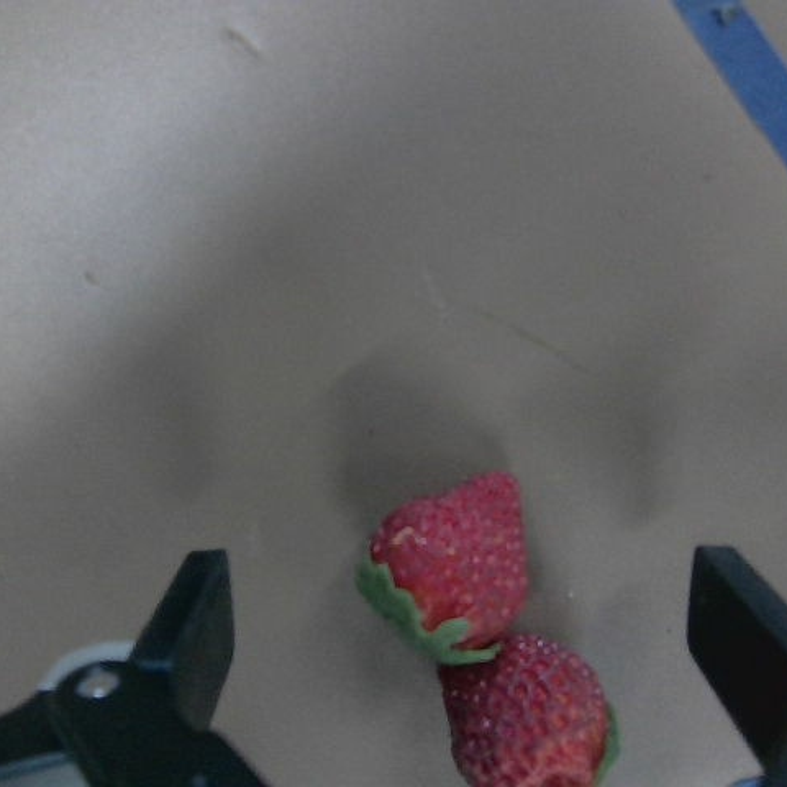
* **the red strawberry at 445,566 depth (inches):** 5.2
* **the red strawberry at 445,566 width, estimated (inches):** 1.2
